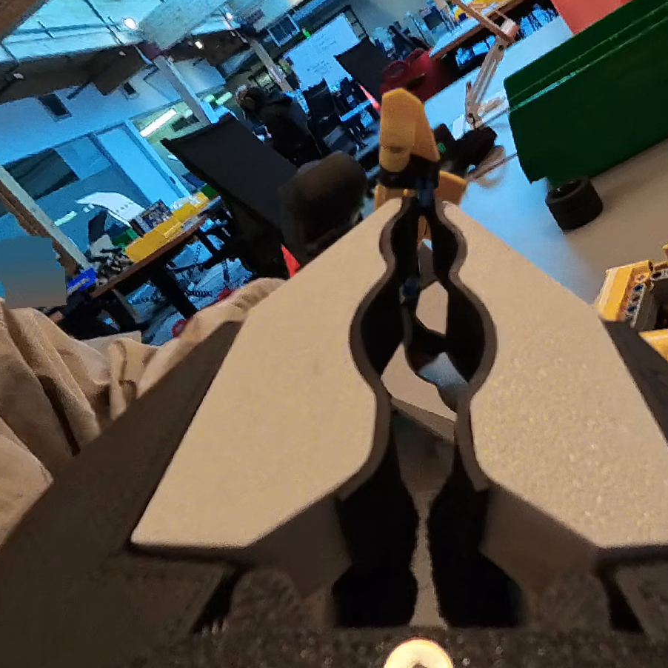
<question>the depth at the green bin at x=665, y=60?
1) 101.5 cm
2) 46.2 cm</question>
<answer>2) 46.2 cm</answer>
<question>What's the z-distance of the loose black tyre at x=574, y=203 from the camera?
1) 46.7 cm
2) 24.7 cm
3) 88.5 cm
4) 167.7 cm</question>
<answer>1) 46.7 cm</answer>
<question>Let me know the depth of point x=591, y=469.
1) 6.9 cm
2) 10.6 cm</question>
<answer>1) 6.9 cm</answer>
